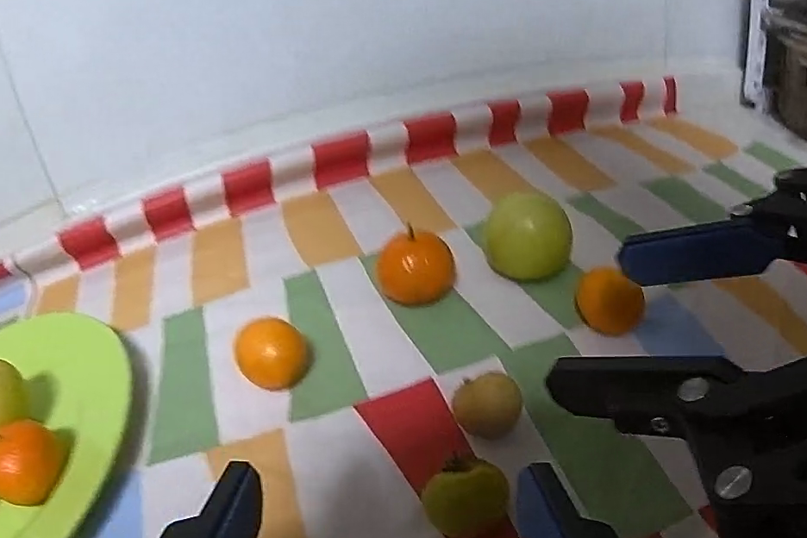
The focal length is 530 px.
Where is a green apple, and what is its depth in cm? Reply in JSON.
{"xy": [525, 231], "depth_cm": 26.1}
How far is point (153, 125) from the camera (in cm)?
34.9
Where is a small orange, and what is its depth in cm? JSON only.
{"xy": [272, 352], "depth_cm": 23.1}
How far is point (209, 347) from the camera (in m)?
0.277
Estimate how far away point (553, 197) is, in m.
0.350
